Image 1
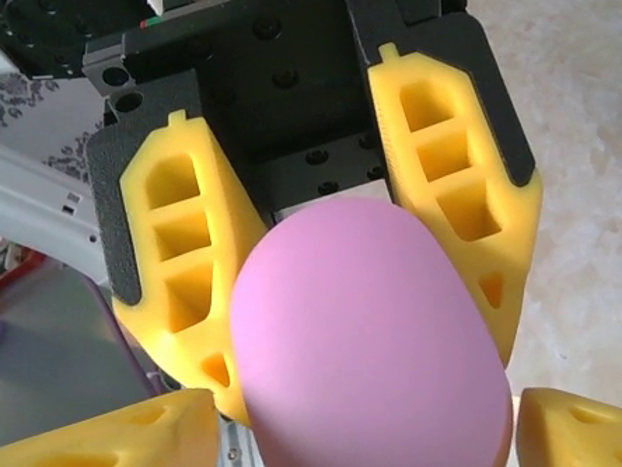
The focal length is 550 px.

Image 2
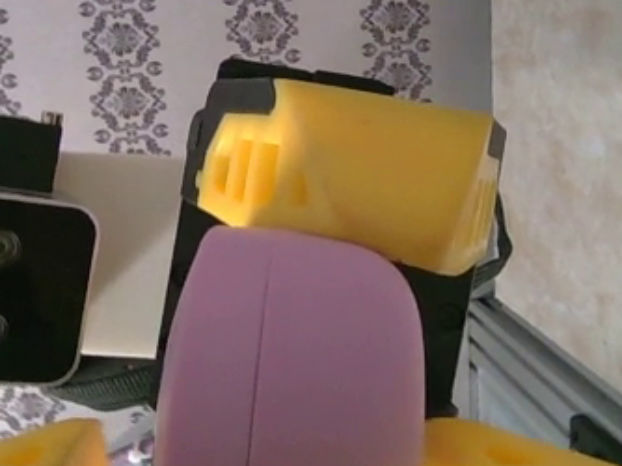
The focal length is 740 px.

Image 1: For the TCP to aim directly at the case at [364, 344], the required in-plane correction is 0.1 cm left and 2.0 cm up.
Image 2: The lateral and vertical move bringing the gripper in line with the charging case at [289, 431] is 0.2 cm right and 1.4 cm up.
